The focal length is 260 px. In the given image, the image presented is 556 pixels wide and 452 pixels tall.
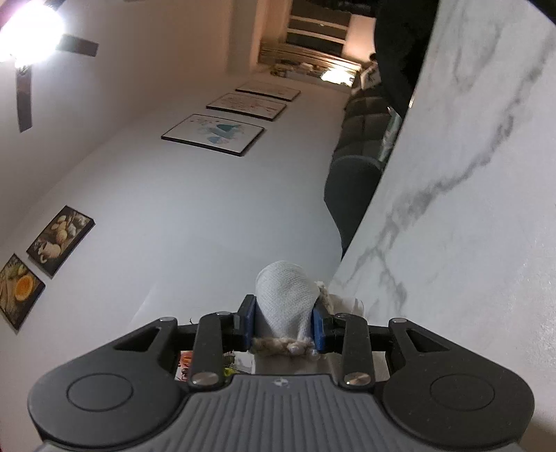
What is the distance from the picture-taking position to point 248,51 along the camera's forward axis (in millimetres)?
2926

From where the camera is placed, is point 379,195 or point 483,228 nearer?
point 483,228

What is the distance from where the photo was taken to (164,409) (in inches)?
1.75

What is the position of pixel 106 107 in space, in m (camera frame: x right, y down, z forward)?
(-1.395, -1.069, 1.524)

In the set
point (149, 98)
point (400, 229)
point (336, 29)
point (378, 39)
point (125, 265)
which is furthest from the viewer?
point (336, 29)

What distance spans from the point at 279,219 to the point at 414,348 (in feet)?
4.429

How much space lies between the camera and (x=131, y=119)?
1881 mm

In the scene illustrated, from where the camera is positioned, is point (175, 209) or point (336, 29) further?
point (336, 29)

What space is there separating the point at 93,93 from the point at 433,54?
2112 mm

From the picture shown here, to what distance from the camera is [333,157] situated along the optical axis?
1.801 m

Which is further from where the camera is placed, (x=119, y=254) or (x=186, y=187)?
(x=186, y=187)

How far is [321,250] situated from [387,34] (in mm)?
1034

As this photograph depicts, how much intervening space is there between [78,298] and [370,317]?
1179 millimetres

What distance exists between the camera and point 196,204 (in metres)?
1.381

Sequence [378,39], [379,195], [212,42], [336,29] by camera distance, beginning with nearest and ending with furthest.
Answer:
[379,195], [378,39], [212,42], [336,29]

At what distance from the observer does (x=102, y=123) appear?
155.9cm

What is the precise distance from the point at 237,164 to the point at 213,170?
0.174 m

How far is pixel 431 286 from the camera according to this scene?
0.669 ft

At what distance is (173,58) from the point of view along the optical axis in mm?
2031

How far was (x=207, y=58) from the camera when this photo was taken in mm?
2607

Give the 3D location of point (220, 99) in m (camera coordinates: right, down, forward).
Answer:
(-0.635, -1.492, 2.408)

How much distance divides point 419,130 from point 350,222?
3.178 feet

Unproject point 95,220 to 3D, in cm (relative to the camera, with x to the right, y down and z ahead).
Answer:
(-102.7, -11.1, 116.9)
